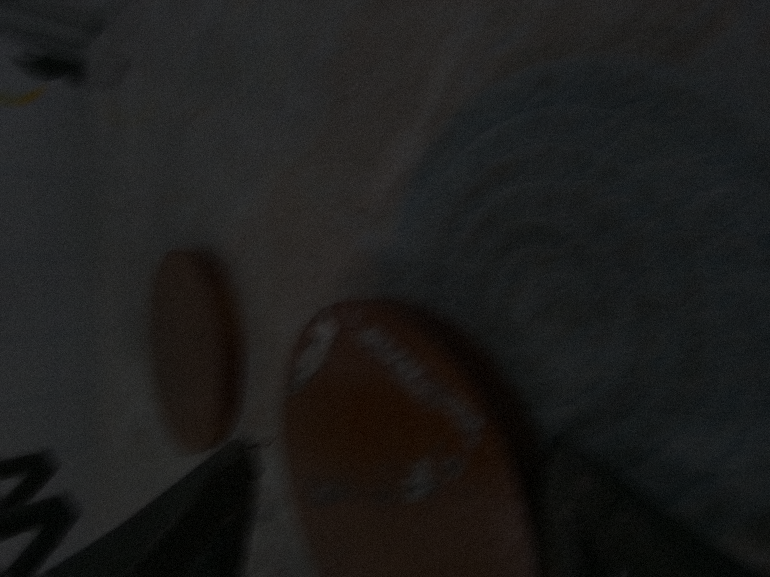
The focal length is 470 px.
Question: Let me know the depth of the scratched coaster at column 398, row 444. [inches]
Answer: Close to 5 inches.

